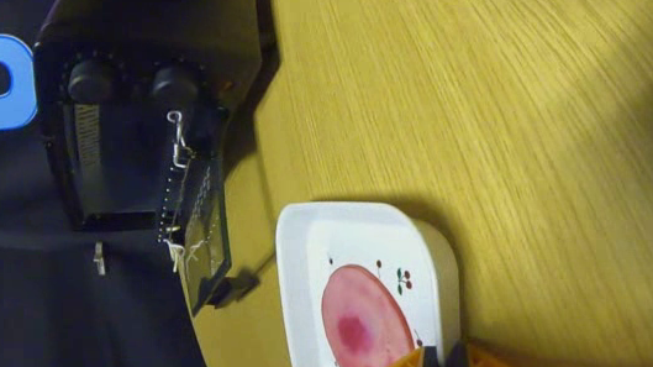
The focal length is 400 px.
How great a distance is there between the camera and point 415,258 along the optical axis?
16.7 cm

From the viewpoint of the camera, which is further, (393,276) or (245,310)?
(245,310)

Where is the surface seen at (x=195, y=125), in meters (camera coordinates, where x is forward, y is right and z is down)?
(0.317, -0.109, -0.052)

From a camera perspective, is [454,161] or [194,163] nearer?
[454,161]

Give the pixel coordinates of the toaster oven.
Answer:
[142,97]

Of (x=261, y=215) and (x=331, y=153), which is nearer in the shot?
(x=331, y=153)

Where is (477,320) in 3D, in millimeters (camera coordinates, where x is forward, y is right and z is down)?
(154, 61, 68)

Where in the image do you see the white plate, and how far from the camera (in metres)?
[309,269], 0.255 metres

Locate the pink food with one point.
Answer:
(364, 325)

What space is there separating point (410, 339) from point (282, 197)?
0.17 meters

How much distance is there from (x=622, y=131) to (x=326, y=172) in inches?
6.80

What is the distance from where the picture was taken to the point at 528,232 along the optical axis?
0.13 m

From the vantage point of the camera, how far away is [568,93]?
0.11 m

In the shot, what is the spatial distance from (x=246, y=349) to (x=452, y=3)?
47.2 cm

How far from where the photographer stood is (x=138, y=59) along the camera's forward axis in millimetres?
253

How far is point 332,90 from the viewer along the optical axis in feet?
0.77

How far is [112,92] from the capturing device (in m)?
0.27

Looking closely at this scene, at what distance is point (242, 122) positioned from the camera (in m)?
0.37

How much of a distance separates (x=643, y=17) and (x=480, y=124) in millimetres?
78

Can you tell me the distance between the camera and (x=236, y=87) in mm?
311
